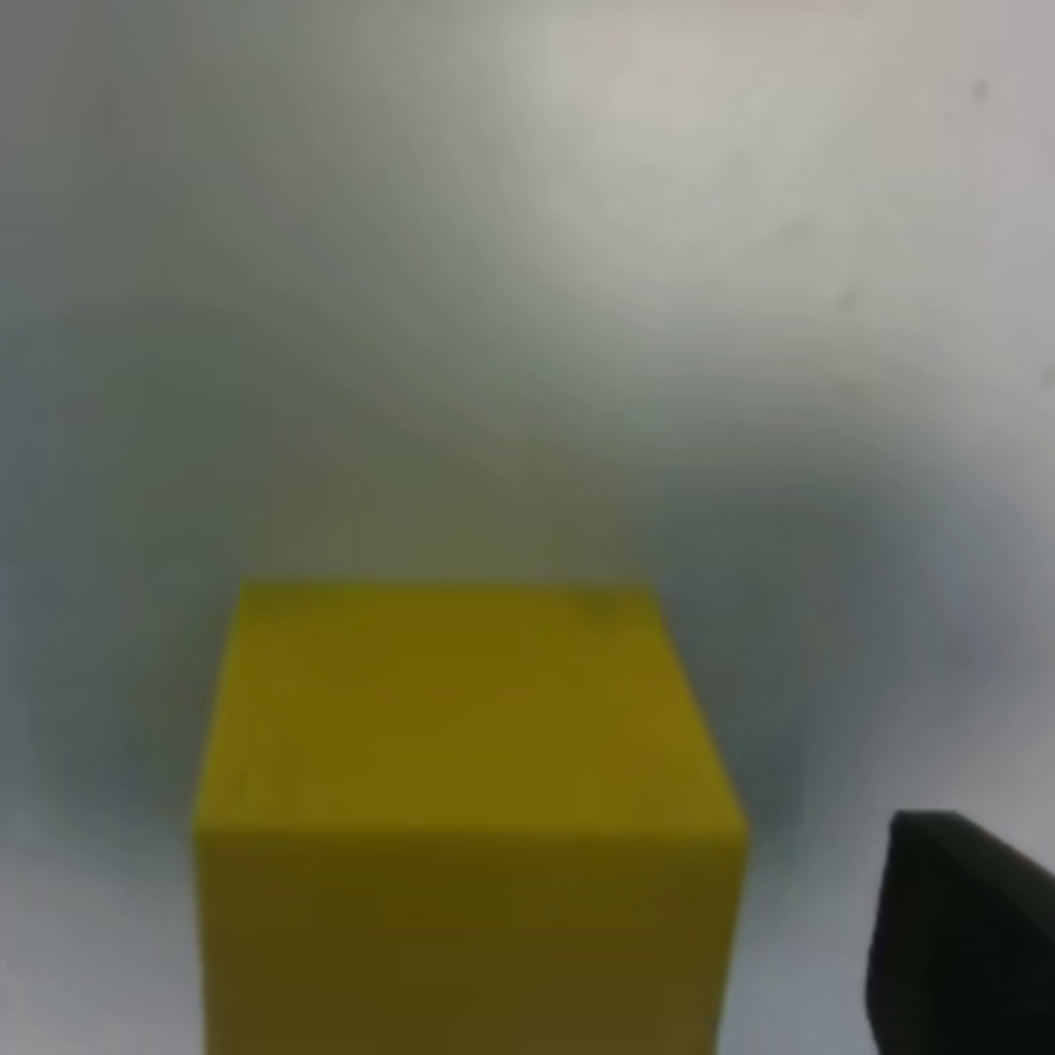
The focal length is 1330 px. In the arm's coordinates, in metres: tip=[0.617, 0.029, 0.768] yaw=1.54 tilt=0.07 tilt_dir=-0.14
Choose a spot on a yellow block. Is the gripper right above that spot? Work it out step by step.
Yellow block: at (469, 816)
Spot straight below the gripper: (429, 860)
Error right in the picture ≈ 0.003 m
Error up in the picture ≈ 0.016 m
Picture right, in the arm's axes = (cos(yaw), sin(yaw)) = (cos(1.54), sin(1.54)) = (0.031, 1.000)
Picture up, in the arm's axes = (-sin(yaw), cos(yaw)) = (-1.000, 0.031)
Move = error right × picture right + error up × picture up = 0.003 × (0.031, 1.000) + 0.016 × (-1.000, 0.031) = (-0.016, 0.003) m
Target = tip + move = (0.617, 0.029) + (-0.016, 0.003) = (0.601, 0.032) m
Distance to move = √((-0.016)² + 0.003²) = 0.016 m
Lined up (within 0.02 m)? 0.016 < 0.02, so yes
